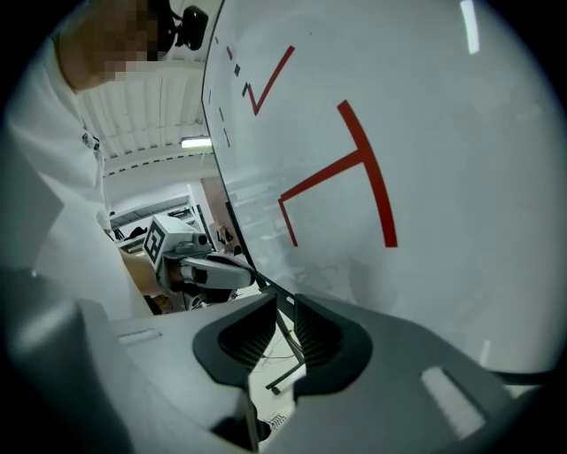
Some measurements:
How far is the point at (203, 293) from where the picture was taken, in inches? ~7.8 inches
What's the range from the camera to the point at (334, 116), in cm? ~9.0 centimetres
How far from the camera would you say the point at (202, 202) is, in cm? ~487.8 centimetres
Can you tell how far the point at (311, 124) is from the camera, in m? ~0.111 metres
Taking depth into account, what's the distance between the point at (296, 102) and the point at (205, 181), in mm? ~6300 millimetres
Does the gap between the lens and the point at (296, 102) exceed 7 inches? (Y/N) N
